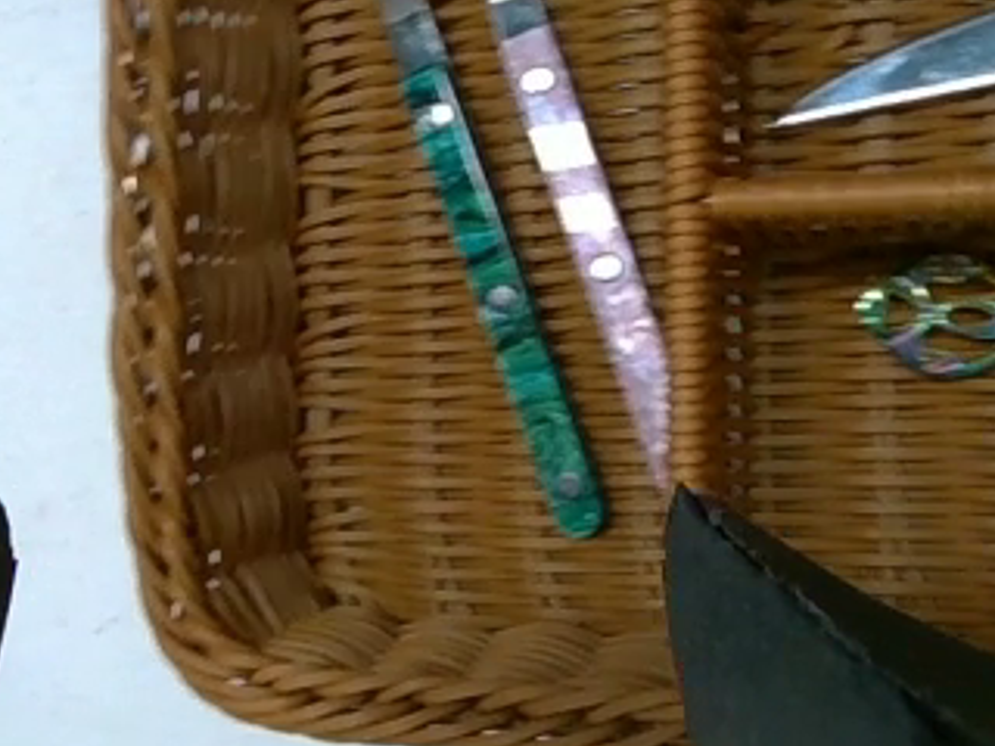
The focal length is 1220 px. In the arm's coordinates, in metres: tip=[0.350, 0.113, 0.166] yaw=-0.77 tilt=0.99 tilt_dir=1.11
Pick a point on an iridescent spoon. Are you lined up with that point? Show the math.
Iridescent spoon: pixel (949, 315)
Where the gripper would land, going straight down: (629, 477)
Error right in the image ≈ 0.068 m
Error up in the image ≈ 0.035 m
Image right, in the arm's axes = (cos(yaw), sin(yaw)) = (cos(-0.77), sin(-0.77)) = (0.718, -0.696)
Image up, in the arm's axes = (-sin(yaw), cos(yaw)) = (0.696, 0.718)
Move = error right × image right + error up × image up = 0.068 × (0.718, -0.696) + 0.035 × (0.696, 0.718) = (0.073, -0.022) m
Goal = tip + move = (0.350, 0.113) + (0.073, -0.022) = (0.423, 0.091) m
Distance to move = √(0.073² + (-0.022)²) = 0.076 m
Lined up (within 0.02 m)? 0.076 ≥ 0.02, so no
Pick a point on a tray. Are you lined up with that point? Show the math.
Tray: pixel (362, 579)
Where the gripper would land, going straight down: (629, 477)
Error right in the image ≈ -0.068 m
Error up in the image ≈ -0.027 m
Image right, in the arm's axes = (cos(yaw), sin(yaw)) = (cos(-0.77), sin(-0.77)) = (0.718, -0.696)
Image up, in the arm's axes = (-sin(yaw), cos(yaw)) = (0.696, 0.718)
Move = error right × image right + error up × image up = -0.068 × (0.718, -0.696) + (-0.027) × (0.696, 0.718) = (-0.068, 0.028) m
Goal = tip + move = (0.350, 0.113) + (-0.068, 0.028) = (0.282, 0.141) m
Distance to move = √((-0.068)² + 0.028²) = 0.074 m
Lined up (within 0.02 m)? 0.074 ≥ 0.02, so no
